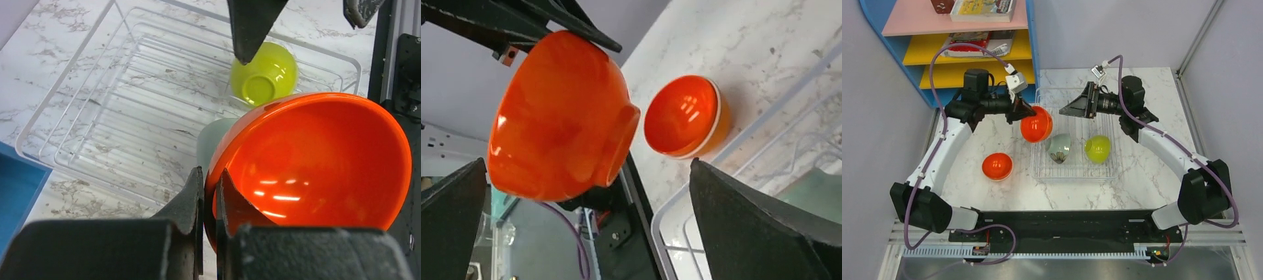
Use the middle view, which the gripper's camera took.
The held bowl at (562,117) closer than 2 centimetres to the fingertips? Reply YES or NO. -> NO.
